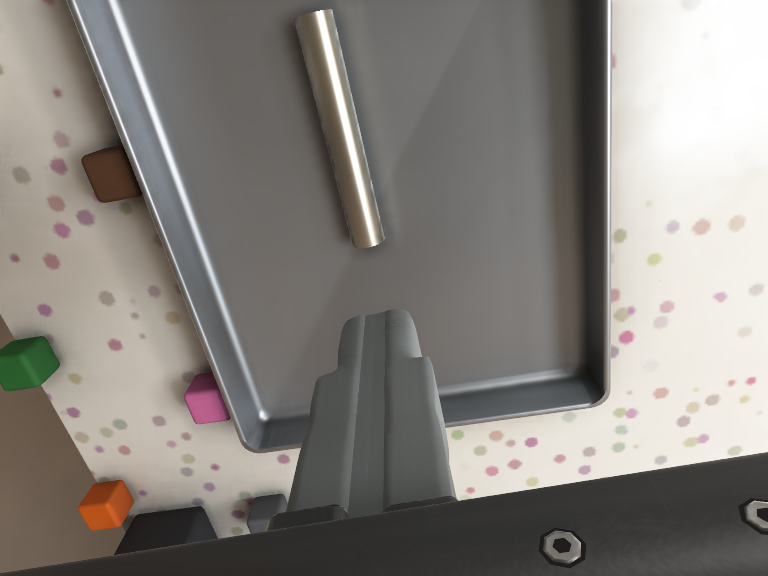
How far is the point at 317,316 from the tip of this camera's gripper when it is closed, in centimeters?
12.9

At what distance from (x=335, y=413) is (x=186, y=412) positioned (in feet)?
0.78

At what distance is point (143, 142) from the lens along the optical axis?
22.2 cm

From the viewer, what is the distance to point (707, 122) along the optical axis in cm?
23.5

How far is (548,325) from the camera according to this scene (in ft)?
0.91

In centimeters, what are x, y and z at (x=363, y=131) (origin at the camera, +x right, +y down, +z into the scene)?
(-0.9, -7.2, 23.4)

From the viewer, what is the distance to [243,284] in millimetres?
268

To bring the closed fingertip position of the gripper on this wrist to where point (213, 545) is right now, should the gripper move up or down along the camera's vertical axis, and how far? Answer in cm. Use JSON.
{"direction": "down", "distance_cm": 1.6}

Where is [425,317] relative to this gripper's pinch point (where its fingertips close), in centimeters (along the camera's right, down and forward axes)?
(2.3, 0.0, 12.3)

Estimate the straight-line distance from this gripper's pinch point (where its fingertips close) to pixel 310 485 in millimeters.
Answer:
67

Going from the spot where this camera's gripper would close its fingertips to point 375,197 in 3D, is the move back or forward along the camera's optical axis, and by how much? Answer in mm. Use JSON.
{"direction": "forward", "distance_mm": 95}

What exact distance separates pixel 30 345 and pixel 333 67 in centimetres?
22.0

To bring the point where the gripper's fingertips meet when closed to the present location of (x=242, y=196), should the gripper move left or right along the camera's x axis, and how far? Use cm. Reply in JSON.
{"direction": "left", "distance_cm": 6.8}

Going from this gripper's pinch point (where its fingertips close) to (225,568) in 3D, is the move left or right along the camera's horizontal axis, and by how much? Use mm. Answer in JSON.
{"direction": "left", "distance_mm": 19}

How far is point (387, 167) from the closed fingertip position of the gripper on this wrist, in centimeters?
11.5

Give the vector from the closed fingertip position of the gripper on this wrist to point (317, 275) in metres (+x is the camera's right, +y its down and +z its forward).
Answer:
(-0.034, -0.022, 0.113)

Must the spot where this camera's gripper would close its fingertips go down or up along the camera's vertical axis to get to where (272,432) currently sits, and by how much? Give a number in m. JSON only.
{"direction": "down", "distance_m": 0.067}

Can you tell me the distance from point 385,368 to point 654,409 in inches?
9.97

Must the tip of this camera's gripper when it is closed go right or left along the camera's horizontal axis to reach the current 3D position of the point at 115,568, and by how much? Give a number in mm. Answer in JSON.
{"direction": "left", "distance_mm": 34}

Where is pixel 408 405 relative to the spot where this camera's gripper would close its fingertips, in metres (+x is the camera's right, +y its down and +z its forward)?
(0.005, 0.008, -0.049)
